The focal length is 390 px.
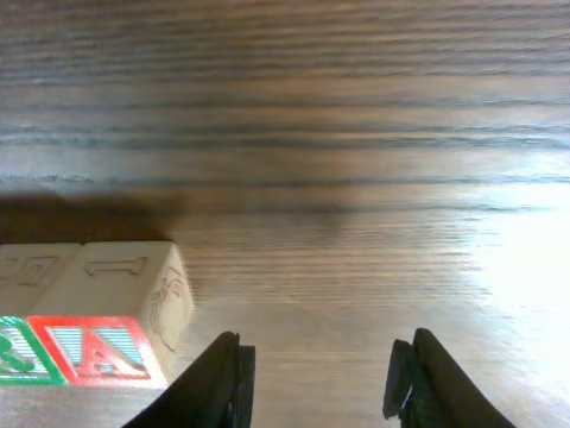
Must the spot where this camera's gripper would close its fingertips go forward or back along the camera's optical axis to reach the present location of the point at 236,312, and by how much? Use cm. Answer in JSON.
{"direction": "forward", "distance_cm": 4.2}

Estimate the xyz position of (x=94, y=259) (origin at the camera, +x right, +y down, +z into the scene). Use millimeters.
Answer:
(-57, 14, 117)

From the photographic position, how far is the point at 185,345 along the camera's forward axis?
150mm

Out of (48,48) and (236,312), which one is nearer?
(48,48)

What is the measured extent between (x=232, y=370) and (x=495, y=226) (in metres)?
0.08

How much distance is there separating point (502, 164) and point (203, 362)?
0.283ft

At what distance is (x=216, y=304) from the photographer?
0.14 metres

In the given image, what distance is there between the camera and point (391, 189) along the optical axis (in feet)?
0.34

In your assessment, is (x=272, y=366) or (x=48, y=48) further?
(x=272, y=366)

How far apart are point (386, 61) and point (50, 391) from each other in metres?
0.20

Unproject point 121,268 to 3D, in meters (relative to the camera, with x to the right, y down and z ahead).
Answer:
(-0.047, 0.016, 0.113)

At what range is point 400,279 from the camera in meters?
0.12

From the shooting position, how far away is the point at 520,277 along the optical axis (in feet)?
0.38

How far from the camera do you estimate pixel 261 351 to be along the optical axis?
14.8 centimetres

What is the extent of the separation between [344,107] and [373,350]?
92mm

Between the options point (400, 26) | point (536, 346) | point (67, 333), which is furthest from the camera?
point (536, 346)

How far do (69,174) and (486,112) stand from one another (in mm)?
113

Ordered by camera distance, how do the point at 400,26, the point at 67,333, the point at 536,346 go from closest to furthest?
the point at 400,26
the point at 67,333
the point at 536,346

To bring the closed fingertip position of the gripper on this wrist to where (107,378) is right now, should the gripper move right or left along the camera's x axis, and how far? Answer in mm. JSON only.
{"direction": "left", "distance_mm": 54}

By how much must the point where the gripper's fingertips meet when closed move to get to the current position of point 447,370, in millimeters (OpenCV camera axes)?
(26, -6, -26)

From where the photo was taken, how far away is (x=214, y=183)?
109 millimetres

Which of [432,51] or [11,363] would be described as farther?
[11,363]

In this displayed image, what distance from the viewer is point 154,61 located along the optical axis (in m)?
0.09

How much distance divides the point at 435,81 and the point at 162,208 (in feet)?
0.27

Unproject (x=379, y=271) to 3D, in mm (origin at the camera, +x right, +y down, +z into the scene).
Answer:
(30, 18, 121)

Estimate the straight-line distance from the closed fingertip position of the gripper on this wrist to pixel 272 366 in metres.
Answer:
0.06

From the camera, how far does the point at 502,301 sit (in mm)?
123
